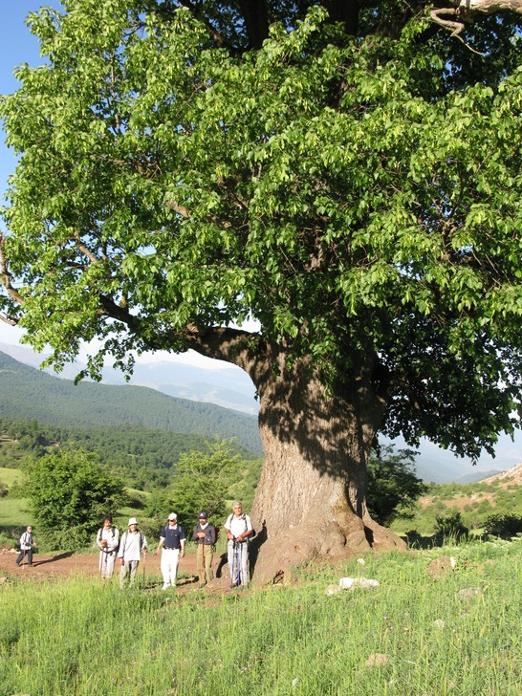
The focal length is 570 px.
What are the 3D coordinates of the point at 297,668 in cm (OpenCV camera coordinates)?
(32, 279, 500)

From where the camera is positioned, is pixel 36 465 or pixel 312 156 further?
pixel 36 465

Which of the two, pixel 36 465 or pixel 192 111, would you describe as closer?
pixel 192 111

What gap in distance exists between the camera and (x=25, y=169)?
9.86 metres

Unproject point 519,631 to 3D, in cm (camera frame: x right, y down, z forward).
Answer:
(229, 251, 509)

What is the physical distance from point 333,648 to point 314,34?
10.8 m

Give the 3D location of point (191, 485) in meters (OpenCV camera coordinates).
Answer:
(-5.76, 11.40, 47.74)

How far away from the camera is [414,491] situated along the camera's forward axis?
31.8 metres

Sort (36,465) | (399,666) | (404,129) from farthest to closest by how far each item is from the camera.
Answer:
(36,465) > (404,129) > (399,666)

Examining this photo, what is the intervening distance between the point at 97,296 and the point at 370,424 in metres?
6.64

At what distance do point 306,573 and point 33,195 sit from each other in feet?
26.8

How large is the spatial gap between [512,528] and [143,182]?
75.0ft

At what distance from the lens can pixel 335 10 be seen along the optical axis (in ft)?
37.0

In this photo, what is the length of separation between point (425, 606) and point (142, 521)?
40.6m

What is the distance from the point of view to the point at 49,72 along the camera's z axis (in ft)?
32.4

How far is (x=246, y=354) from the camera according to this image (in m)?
12.7

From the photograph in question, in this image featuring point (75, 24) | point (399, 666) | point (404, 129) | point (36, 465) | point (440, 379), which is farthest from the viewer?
point (36, 465)

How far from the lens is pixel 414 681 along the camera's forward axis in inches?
173

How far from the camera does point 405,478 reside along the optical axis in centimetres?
3227

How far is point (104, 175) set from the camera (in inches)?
385

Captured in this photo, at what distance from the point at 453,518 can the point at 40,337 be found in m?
30.9

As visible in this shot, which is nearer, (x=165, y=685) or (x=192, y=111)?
(x=165, y=685)

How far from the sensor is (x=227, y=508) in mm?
61522
